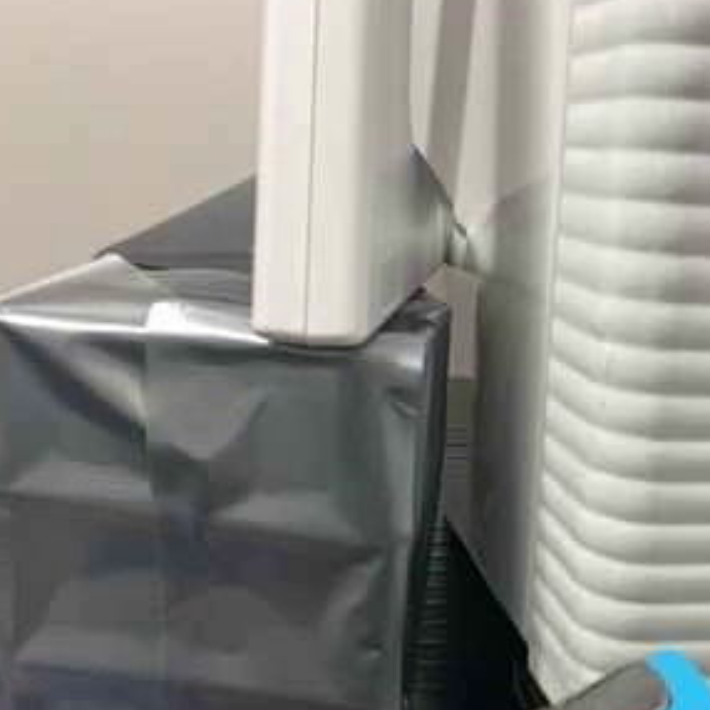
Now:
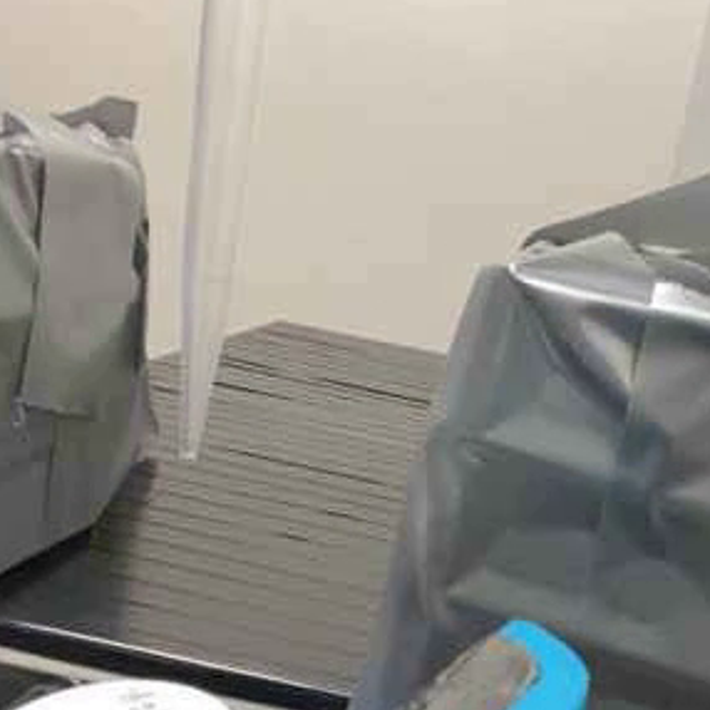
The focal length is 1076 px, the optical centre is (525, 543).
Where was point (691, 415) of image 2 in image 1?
[220, 435]
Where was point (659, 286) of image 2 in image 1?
[155, 307]
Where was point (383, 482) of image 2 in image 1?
hidden
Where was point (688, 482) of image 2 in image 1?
[234, 504]
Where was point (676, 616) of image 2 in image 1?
[261, 640]
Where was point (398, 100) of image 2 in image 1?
[123, 111]
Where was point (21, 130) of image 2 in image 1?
out of view
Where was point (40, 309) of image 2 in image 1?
out of view
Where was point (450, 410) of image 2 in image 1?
out of view
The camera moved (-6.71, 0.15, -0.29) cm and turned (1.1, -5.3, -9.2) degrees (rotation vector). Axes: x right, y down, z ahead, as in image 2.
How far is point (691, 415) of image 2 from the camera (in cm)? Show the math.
Same point in image 1: (220, 435)
Lens distortion: small
With the camera's turn undone = (220, 435) rotated by (-1.1, 5.3, 9.2) degrees = (344, 419)
Parallax in x = 344 - 691 = -347 px
Pixels from centre = 344 - 525 = -181 px
Depth = (focal length * move right - pixels from centre * move ahead) / parallax = (1076 * (-6.71) - (-181) * (-0.29)) / (-347) = (-7219.96 - 52.49) / (-347) = -7272.45 / (-347) = 21.0 cm
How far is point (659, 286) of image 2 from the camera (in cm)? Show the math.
Same point in image 1: (155, 307)
Lens distortion: small
With the camera's turn undone = (155, 307) rotated by (-1.1, 5.3, 9.2) degrees = (303, 288)
Parallax in x = 303 - 659 = -356 px
Pixels from centre = 303 - 525 = -222 px
Depth = (focal length * move right - pixels from centre * move ahead) / parallax = (1076 * (-6.71) - (-222) * (-0.29)) / (-356) = (-7219.96 - 64.38) / (-356) = -7284.34 / (-356) = 20.5 cm
